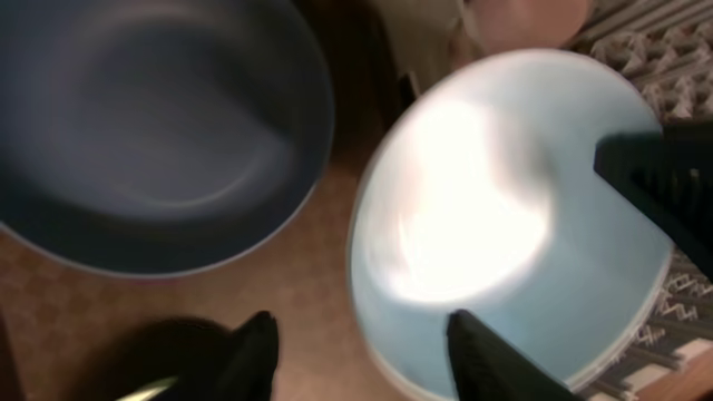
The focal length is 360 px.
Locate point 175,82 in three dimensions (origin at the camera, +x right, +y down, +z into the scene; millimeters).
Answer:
(-127, -82, 249)

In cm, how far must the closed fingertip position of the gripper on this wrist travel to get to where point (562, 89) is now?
10.6

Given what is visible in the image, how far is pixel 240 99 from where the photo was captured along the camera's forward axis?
0.261 m

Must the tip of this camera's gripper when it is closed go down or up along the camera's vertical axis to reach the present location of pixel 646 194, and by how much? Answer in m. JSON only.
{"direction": "up", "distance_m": 0.036}

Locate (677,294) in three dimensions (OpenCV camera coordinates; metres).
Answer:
(0.317, 0.093, 0.356)

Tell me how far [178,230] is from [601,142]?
0.775ft

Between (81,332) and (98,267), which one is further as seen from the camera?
(81,332)

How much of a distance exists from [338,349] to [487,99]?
21.4 cm

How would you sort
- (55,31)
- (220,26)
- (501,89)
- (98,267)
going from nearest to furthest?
(501,89) → (98,267) → (55,31) → (220,26)

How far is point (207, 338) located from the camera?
0.247m

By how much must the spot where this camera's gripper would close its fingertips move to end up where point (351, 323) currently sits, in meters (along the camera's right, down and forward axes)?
(-0.005, 0.060, 0.182)

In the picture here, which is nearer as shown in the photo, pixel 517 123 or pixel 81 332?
pixel 517 123

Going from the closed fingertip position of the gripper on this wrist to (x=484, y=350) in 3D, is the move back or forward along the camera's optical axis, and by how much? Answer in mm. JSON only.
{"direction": "back", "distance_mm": 26}

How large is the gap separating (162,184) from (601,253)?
0.826 feet

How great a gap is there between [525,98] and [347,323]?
8.16 inches

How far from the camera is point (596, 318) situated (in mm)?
140

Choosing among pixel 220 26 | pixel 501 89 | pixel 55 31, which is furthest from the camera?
pixel 220 26

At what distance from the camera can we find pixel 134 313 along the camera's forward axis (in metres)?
0.235

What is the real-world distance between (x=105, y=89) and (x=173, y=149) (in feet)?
0.185

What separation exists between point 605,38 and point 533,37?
7.54 inches

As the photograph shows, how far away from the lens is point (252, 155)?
0.262 m

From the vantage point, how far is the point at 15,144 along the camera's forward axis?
0.678 feet

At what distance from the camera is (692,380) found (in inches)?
15.39

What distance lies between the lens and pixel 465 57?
21.8cm

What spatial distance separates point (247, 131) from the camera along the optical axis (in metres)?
0.262

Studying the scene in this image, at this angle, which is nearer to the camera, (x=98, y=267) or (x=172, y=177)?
(x=98, y=267)

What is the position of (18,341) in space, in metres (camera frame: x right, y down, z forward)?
(-0.205, 0.085, 0.216)
